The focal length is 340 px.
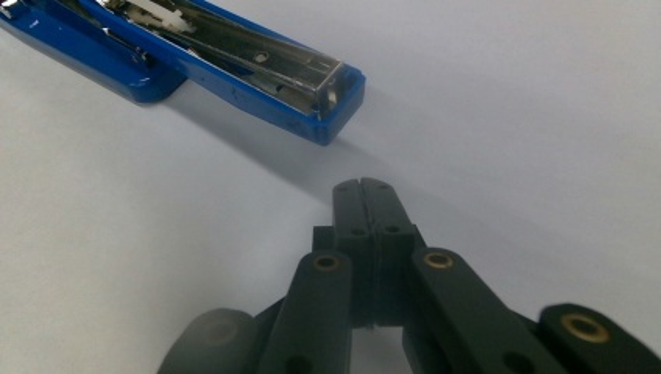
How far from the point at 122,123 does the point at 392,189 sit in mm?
116

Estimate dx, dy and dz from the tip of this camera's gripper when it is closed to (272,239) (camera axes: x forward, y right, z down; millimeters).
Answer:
(3, -29, 11)

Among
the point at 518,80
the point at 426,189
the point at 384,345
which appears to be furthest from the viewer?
the point at 518,80

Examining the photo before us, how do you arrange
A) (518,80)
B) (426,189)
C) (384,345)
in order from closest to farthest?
(384,345) → (426,189) → (518,80)

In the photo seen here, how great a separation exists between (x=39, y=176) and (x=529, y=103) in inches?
7.71

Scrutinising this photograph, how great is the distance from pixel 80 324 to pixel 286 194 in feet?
0.250

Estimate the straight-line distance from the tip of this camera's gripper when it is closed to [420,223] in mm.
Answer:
23

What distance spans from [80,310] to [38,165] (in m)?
0.064

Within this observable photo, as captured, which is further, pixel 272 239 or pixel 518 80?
pixel 518 80

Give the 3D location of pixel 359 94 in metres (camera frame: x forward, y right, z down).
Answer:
(0.098, 0.008, -0.027)

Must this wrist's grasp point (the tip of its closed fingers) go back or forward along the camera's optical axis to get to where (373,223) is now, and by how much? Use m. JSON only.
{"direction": "back", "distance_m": 0.033}

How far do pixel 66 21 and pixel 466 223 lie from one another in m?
0.188

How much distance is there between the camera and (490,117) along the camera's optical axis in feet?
0.444

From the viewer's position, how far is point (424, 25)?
0.527 feet

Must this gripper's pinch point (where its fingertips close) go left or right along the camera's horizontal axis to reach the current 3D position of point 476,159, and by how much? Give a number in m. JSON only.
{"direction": "right", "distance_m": 0.046}

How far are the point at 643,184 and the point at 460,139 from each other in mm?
65

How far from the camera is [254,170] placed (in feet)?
0.419

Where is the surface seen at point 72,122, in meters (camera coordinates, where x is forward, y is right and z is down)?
(0.140, -0.108, -0.027)

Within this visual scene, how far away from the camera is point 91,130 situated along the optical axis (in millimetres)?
138

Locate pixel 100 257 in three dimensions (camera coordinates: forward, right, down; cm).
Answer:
(11.4, -7.8, 2.4)

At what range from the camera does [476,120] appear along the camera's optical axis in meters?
0.135

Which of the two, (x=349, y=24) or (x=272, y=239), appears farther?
(x=349, y=24)

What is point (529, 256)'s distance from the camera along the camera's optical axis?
0.363ft

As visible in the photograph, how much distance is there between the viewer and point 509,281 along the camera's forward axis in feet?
0.352

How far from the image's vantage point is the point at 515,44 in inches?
6.03

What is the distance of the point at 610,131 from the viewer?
0.131 meters

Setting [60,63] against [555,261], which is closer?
[555,261]
